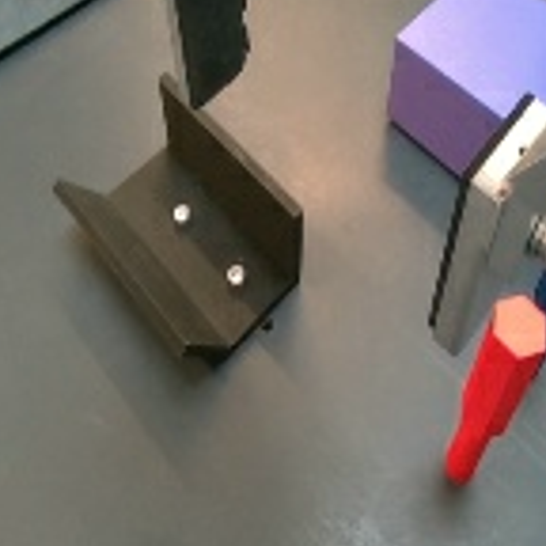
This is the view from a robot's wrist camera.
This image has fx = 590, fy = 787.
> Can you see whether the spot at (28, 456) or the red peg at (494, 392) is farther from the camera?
the spot at (28, 456)
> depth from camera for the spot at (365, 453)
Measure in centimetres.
30.8 cm
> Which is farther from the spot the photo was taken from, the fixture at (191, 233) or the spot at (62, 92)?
the spot at (62, 92)
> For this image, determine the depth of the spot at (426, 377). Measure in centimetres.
32.8 cm
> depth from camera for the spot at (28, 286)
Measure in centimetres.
36.2 cm
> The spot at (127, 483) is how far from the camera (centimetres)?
30.3 cm
